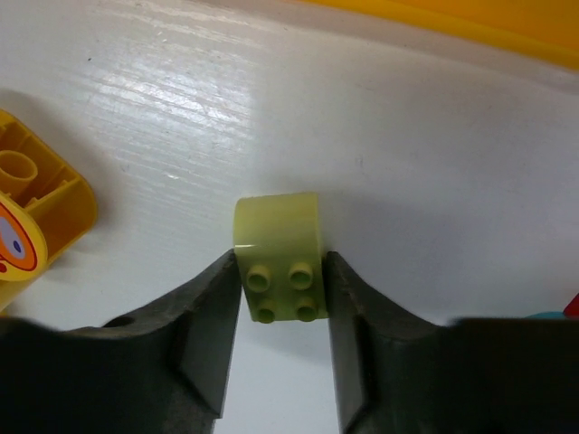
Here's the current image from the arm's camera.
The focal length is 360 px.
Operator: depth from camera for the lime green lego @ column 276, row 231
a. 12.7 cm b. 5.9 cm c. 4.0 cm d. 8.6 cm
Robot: a
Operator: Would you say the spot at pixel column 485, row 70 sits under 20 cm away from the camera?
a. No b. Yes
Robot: b
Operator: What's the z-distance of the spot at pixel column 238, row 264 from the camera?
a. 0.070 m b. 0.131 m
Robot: b
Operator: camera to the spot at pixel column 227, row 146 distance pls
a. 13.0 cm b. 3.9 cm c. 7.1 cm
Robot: a
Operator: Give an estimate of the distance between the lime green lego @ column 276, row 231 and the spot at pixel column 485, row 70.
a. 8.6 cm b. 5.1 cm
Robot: a
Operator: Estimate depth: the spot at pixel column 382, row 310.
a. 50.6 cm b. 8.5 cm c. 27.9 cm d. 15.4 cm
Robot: b
